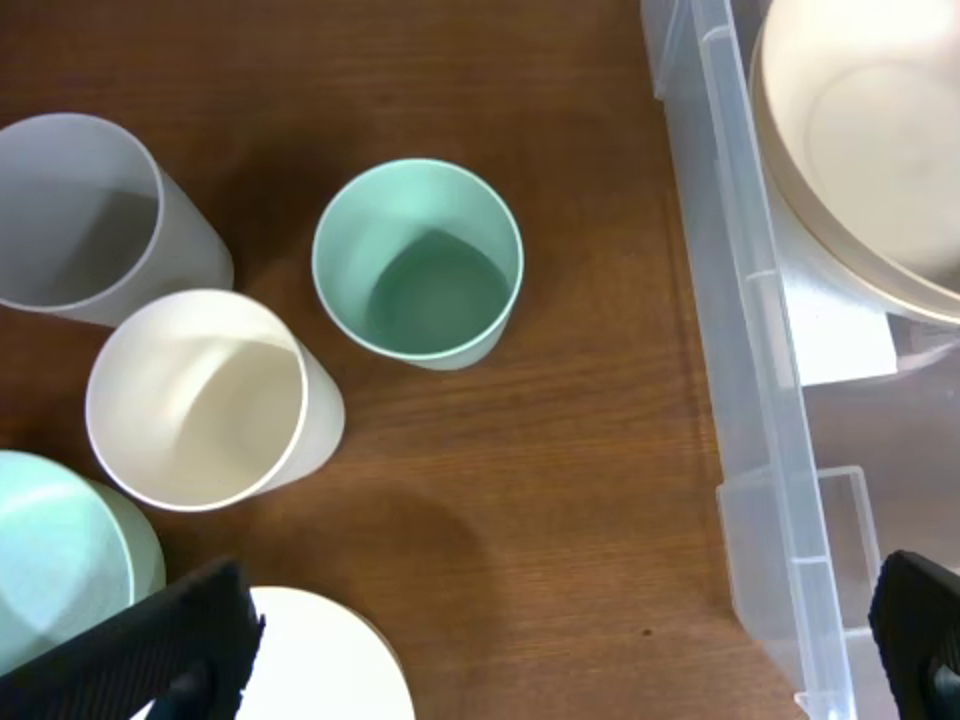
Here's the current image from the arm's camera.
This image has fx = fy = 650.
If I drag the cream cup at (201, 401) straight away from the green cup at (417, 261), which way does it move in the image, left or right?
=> left
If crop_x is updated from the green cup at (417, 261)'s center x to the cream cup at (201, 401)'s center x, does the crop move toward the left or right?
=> left
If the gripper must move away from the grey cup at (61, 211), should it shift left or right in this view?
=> right
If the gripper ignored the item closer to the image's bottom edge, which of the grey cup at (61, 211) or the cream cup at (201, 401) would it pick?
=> the grey cup
